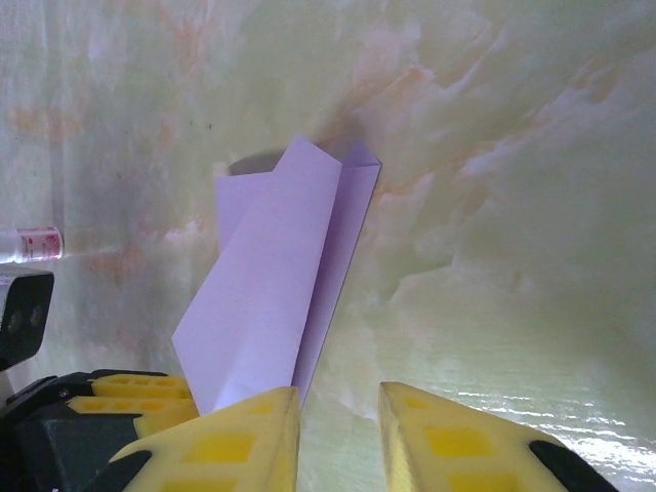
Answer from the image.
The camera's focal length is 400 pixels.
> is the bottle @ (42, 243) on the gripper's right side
no
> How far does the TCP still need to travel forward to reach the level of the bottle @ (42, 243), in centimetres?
23.5 centimetres
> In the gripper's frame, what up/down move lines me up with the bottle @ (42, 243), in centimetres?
6.5 centimetres down
